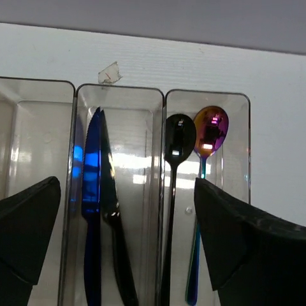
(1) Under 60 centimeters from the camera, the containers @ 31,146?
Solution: yes
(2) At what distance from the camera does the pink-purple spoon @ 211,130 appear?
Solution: I'd estimate 26.0 centimeters.
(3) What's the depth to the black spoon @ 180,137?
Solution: Depth: 25.7 centimeters.
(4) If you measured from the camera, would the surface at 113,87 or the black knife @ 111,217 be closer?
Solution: Should be the surface at 113,87.
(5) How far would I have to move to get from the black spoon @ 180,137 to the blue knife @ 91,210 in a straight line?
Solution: I'd say 11.9 centimeters.
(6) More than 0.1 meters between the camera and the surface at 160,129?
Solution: yes
